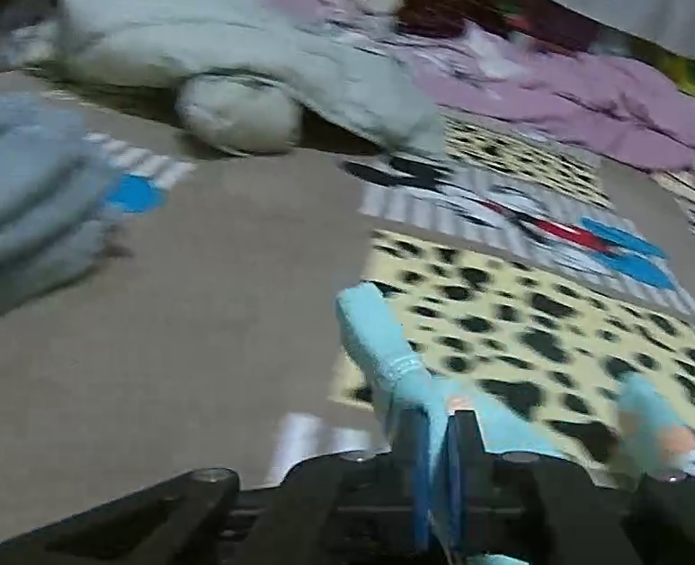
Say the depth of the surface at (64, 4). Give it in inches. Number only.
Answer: 25.0
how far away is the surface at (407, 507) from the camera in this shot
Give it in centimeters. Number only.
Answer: 9.6
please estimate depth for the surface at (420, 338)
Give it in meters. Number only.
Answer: 0.408
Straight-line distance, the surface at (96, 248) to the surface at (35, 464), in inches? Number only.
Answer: 6.2
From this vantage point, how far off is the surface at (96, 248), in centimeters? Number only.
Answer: 36.8
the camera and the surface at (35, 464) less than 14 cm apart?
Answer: No
